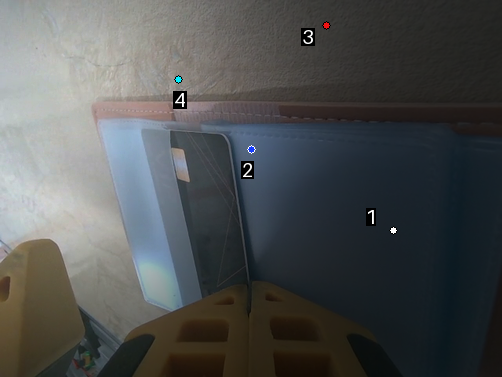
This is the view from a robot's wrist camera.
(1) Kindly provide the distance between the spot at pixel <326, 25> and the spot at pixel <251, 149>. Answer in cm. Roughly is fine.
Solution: 3cm.
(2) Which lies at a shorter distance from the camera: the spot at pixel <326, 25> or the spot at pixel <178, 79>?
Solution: The spot at pixel <326, 25>.
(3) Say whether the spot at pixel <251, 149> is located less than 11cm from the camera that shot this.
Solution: Yes.
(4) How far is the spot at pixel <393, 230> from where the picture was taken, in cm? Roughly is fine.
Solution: 7cm.
